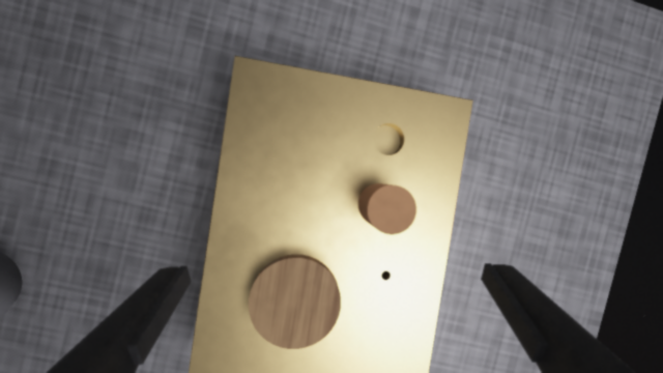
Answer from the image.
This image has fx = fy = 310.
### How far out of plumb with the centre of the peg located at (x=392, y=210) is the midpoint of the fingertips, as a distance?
approx. 0.032 m

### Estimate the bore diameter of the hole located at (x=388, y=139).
approx. 0.016 m

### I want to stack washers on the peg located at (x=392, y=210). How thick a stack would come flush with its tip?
approx. 0.024 m

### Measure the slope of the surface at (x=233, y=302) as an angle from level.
approx. 0°

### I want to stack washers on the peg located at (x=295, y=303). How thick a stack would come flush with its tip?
approx. 0.007 m

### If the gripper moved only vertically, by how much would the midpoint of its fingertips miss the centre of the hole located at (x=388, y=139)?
approx. 0.060 m

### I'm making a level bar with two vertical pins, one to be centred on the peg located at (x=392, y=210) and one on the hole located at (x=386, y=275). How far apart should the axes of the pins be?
approx. 0.036 m

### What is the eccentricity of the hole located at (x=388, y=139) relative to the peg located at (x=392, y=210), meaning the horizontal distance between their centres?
approx. 0.033 m

